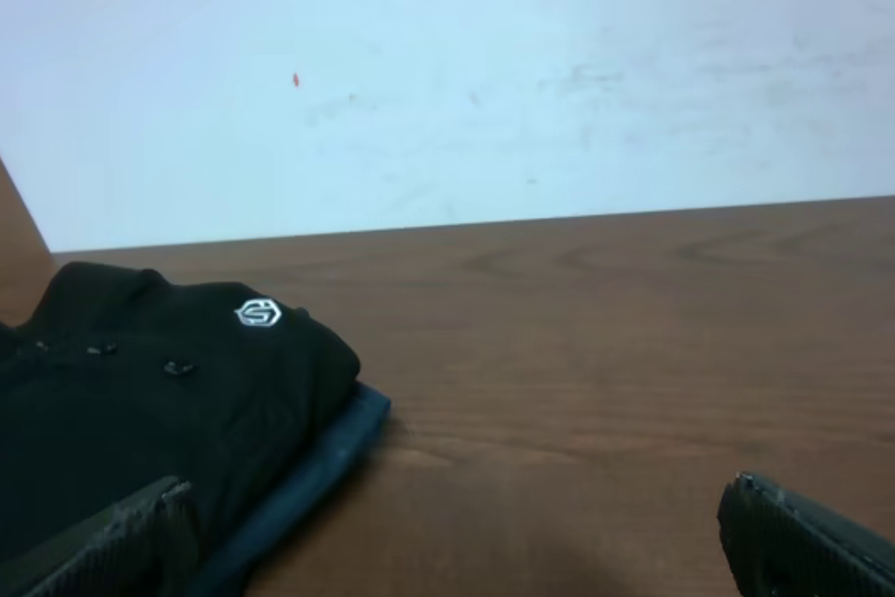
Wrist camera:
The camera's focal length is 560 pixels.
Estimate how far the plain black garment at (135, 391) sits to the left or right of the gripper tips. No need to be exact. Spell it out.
left one hundred thirty-six millimetres
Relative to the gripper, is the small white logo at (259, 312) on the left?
yes
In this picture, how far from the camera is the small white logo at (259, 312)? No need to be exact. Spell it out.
two hundred eighty millimetres
